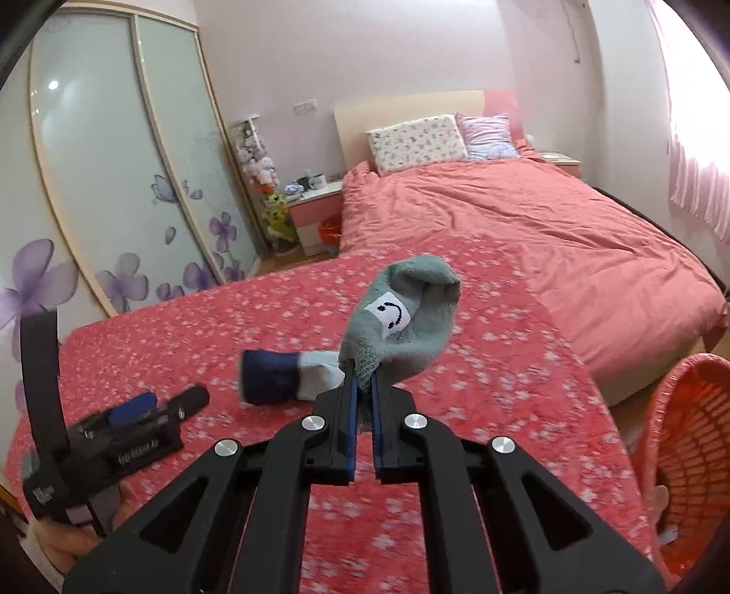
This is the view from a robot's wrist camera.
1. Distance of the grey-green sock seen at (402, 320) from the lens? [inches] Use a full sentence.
The z-distance from the camera to the grey-green sock seen at (402, 320) is 5.4 in.
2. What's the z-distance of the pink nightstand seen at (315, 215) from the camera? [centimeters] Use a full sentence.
The pink nightstand seen at (315, 215) lies at roughly 192.2 cm from the camera.
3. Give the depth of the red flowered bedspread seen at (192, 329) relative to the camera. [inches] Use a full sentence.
In this image, the depth of the red flowered bedspread seen at (192, 329) is roughly 14.8 in.
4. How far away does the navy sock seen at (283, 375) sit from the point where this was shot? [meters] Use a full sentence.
Relative to the camera, the navy sock seen at (283, 375) sits at a depth of 0.226 m.
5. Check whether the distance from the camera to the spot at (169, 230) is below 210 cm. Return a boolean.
True
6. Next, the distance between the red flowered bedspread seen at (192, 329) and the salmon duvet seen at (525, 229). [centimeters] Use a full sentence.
Measured point to point, the red flowered bedspread seen at (192, 329) and the salmon duvet seen at (525, 229) are 105.8 cm apart.
